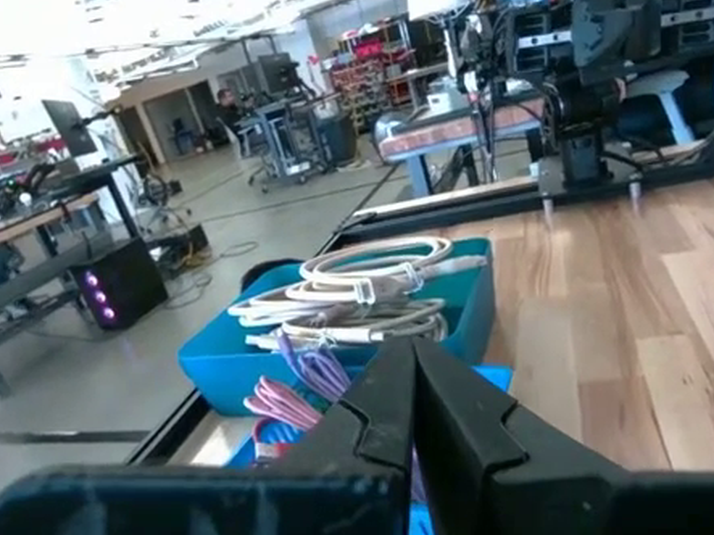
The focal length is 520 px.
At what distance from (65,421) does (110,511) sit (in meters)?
2.76

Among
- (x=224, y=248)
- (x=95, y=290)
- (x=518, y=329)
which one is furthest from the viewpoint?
(x=224, y=248)

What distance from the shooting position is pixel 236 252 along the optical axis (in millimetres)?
4008

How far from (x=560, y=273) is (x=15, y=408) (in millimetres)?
2955

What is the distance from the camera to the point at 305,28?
5002 millimetres

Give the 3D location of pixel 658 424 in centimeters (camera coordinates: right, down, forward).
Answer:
(18.3, 9.6, 31.0)

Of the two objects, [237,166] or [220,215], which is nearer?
[220,215]

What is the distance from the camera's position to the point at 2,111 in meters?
3.99

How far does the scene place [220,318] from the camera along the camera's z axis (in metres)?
0.51

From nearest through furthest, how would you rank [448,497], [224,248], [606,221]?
1. [448,497]
2. [606,221]
3. [224,248]

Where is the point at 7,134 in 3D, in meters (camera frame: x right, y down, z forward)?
(-2.619, -0.993, 3.959)

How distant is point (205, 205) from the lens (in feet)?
17.23

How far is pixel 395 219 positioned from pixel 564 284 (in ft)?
1.13

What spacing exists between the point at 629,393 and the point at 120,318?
10.947 feet

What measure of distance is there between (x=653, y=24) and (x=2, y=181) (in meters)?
3.67

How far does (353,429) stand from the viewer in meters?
0.07

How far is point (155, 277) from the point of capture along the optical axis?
11.446 ft

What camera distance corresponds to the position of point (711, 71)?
1486 mm

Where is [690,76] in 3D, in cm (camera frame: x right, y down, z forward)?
(100.2, -57.4, 155.0)

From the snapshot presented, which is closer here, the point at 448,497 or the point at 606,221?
the point at 448,497

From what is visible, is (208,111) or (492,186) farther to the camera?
(208,111)

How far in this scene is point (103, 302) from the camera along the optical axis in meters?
3.20

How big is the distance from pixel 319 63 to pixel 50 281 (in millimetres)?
3132
